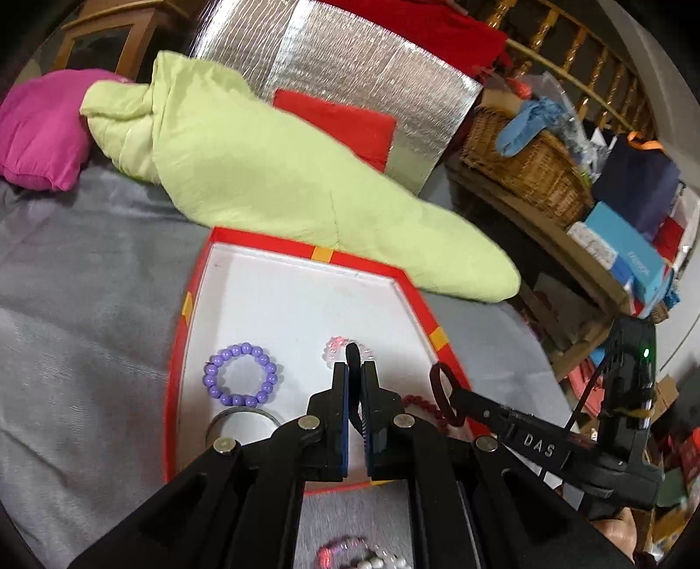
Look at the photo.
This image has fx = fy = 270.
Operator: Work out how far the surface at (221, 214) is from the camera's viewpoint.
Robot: ~12.3 in
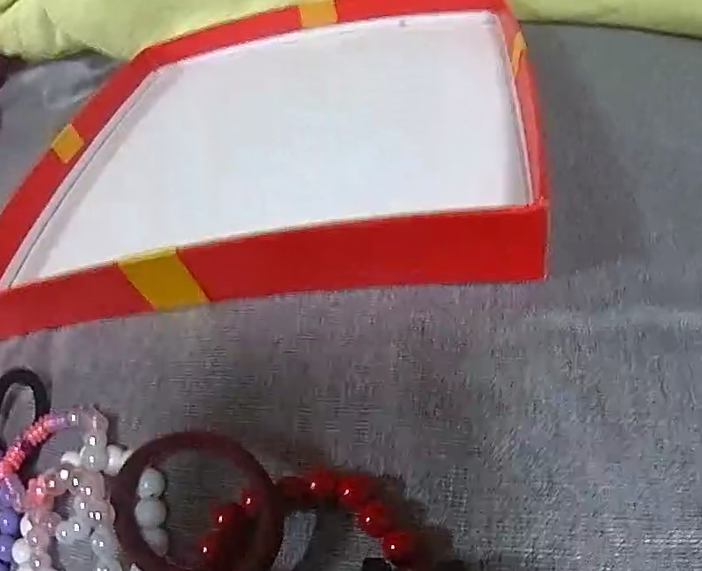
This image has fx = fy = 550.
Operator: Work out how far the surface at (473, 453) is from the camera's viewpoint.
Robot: ~5.3 in
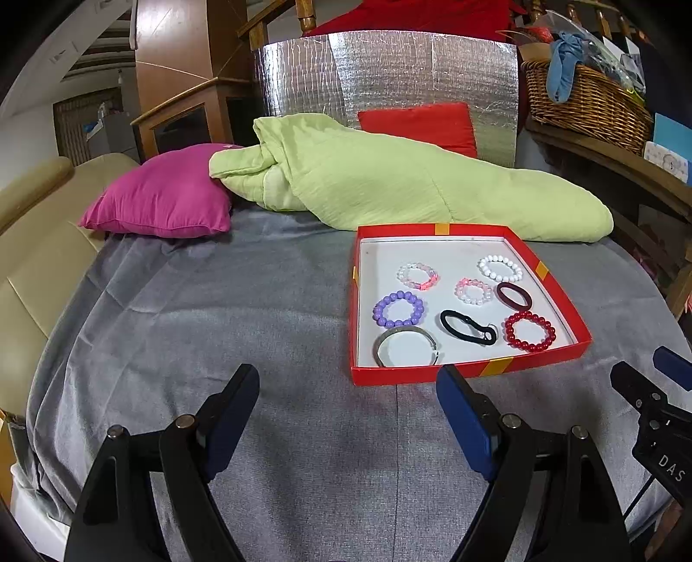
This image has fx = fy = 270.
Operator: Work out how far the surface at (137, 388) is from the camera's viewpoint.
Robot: ~9.6 in
